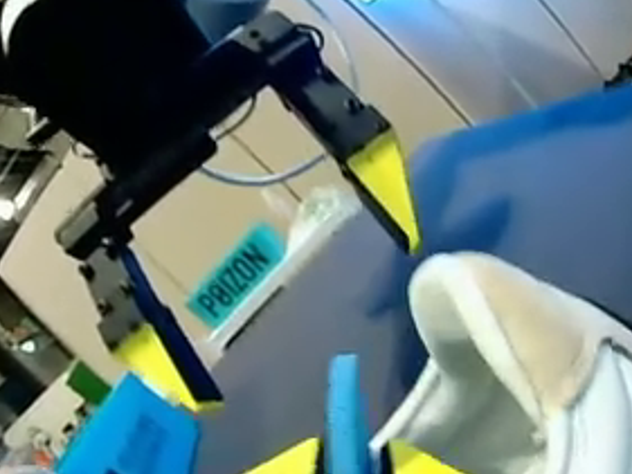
**Quick one: depth of the white shoe @ (x=585, y=409) in centimetres?**
7.2

**How far is the surface at (x=360, y=156) to the white shoe @ (x=585, y=409) in centimetres?**
10.7

**Distance from the surface at (x=246, y=241) to the surface at (x=264, y=248) in centimetres?**
7.2

**hey which is further back, the surface at (x=217, y=448) or the surface at (x=630, y=183)**
surface at (x=217, y=448)

**Is the surface at (x=264, y=248) at a shallower depth than the surface at (x=360, y=156)? (Y/N)**
N

**what is distance of the surface at (x=246, y=241) to the camera
Measure in centimetres.**
176.9

**Distance, the surface at (x=630, y=183) to the surface at (x=446, y=338) in centimetres?**
24.5

**Of the surface at (x=446, y=338) and the surface at (x=601, y=144), which one is farther from the camera?**
surface at (x=601, y=144)

